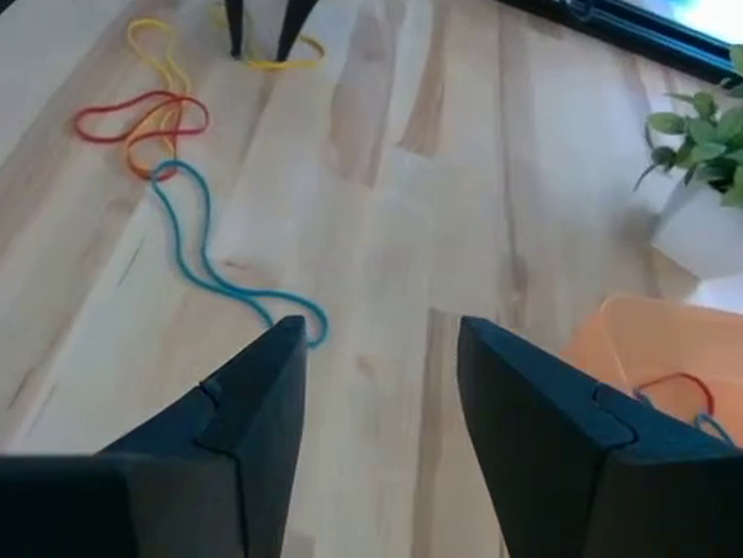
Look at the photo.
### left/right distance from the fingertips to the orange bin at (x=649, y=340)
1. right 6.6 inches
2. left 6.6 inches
1.

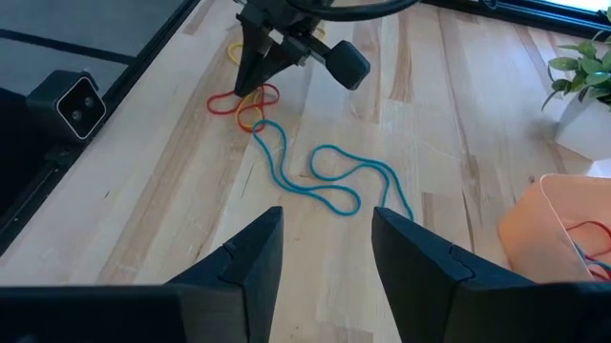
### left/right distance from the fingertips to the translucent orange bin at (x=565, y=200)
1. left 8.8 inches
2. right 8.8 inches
2.

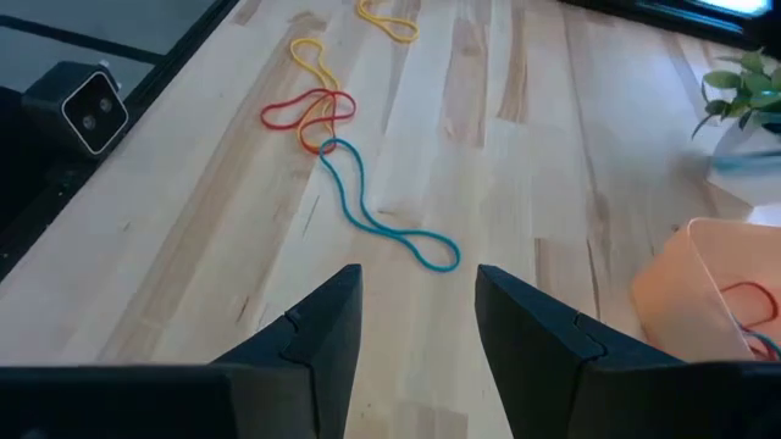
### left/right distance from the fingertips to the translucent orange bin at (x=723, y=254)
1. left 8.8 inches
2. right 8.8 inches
2.

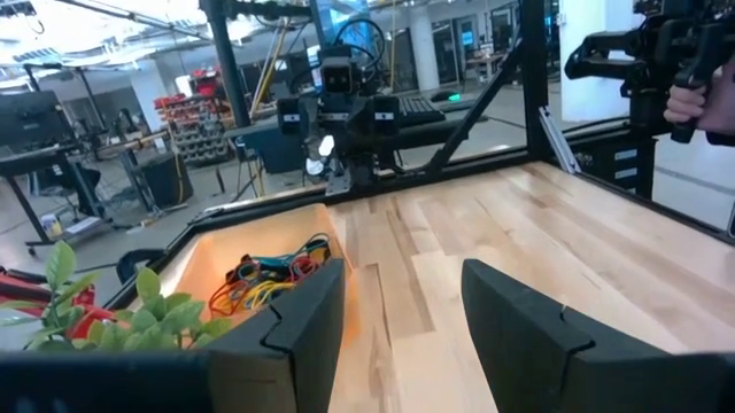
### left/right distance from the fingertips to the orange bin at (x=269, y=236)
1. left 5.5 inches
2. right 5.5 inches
1.

